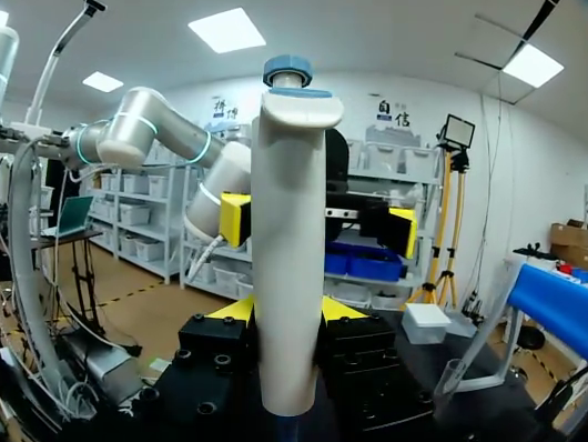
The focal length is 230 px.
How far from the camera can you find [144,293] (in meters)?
1.954

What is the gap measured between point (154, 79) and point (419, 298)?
415.3 centimetres

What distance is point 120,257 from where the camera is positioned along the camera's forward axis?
2764 mm

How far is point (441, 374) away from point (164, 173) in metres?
3.444

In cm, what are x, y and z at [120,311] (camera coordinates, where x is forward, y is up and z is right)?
(150.2, -80.3, -149.0)

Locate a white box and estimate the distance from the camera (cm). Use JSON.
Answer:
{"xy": [424, 322], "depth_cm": 47.9}

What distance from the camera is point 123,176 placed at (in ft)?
8.583

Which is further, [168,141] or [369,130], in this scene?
[369,130]

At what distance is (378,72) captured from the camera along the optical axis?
2135mm

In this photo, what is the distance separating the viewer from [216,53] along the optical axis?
2.025 metres

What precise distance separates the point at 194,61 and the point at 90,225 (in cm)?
326.6

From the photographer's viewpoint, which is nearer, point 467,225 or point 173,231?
point 467,225

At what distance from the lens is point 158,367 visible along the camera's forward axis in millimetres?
1059

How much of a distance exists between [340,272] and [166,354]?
142.2 centimetres

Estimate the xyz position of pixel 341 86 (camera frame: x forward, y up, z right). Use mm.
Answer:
(2263, 1493, 534)

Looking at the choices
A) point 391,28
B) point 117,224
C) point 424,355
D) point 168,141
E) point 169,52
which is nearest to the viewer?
point 424,355

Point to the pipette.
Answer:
[290,263]

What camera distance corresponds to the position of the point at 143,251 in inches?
97.98

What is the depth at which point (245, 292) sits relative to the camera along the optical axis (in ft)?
6.290
